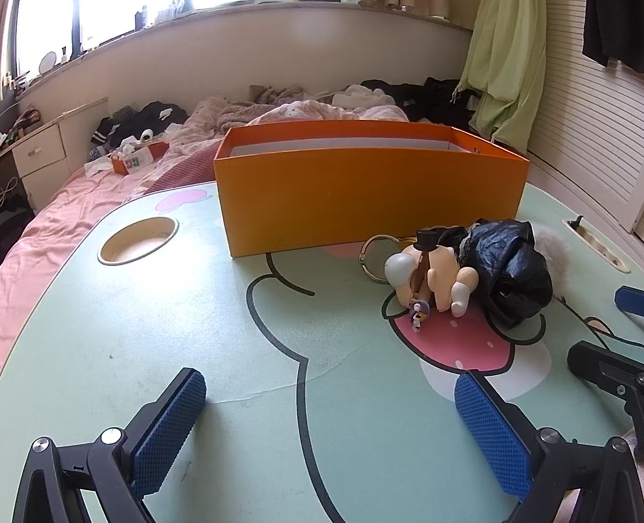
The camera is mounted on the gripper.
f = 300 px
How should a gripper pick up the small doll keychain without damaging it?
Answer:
Grip it gently around the body or lift it by its metal ring, without pulling on the small parts.
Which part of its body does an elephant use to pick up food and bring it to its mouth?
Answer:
An elephant uses its trunk to pick up food.
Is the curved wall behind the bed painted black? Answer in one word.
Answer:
No
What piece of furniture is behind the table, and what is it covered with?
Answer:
A bed with pink bedding is behind the table, with clothes piled on it.
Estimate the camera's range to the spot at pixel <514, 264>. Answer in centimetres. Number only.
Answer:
11.5
